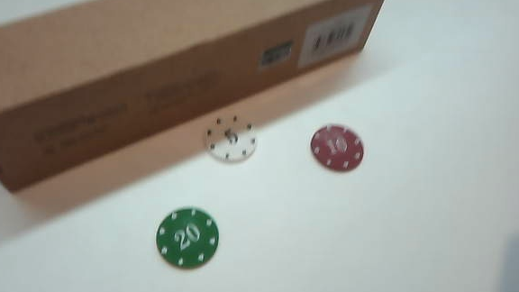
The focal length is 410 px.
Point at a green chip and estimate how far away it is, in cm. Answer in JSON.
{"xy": [188, 233], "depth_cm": 25.4}
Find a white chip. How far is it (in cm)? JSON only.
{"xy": [230, 138], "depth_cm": 29.4}
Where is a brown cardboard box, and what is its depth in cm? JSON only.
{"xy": [58, 88], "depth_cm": 21.9}
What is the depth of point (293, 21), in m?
0.275
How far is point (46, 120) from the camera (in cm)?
22.8
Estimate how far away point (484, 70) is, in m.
0.355
